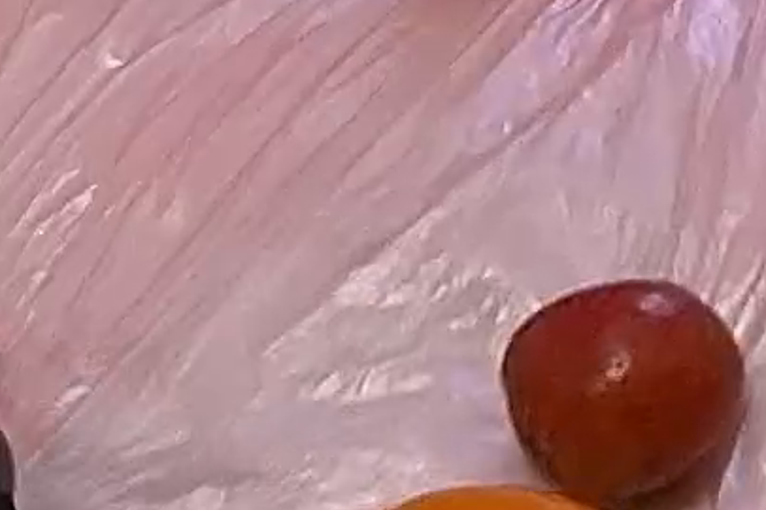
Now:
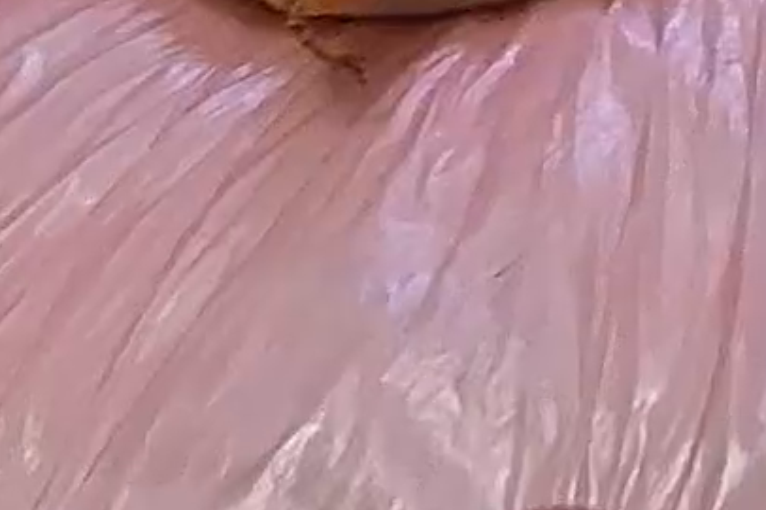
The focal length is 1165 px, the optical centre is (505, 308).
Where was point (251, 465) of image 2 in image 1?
[379, 241]
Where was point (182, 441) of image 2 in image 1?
[317, 217]
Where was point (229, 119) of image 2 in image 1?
out of view
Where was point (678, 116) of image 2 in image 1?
out of view
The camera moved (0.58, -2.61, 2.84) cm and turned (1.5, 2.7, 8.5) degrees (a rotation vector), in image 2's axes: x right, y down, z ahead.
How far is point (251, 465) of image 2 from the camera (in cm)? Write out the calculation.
In image 1: (379, 241)
Lens distortion: small
Corrected for the turn = (379, 241) rotated by (-1.5, -2.7, -8.5) degrees = (317, 295)
Disparity in y = 295 − 465 = -170 px
Pixels from centre = 295 − 308 = -13 px
Depth = (focal length × move down − pixels from centre × move ahead) / disparity = (1165 × (-2.61) − (-13) × 2.84) / (-170) = (-3040.65 − (-36.92)) / (-170) = -3003.73 / (-170) = 17.7 cm
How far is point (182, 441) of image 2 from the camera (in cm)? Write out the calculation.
In image 1: (317, 217)
Lens distortion: too large to triangulate
Estimated depth ≈ 17.9 cm
